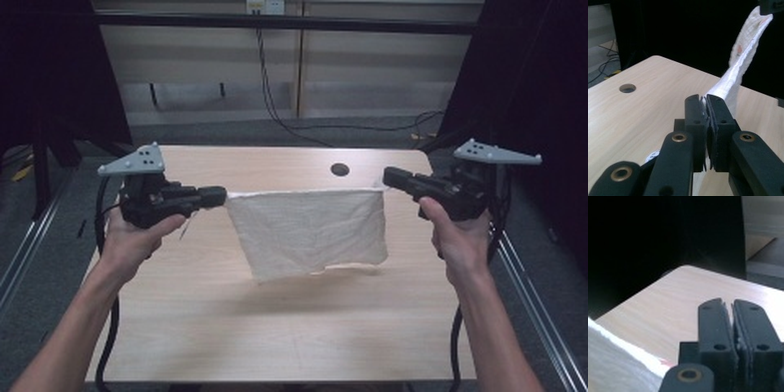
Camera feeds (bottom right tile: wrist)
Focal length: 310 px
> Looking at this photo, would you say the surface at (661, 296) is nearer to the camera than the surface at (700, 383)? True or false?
false
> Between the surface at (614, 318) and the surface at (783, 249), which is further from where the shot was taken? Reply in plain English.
The surface at (783, 249) sits farther back.
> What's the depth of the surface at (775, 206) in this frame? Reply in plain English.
I'd estimate 1672 millimeters.
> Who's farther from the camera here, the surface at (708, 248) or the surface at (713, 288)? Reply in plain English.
That would be the surface at (708, 248).
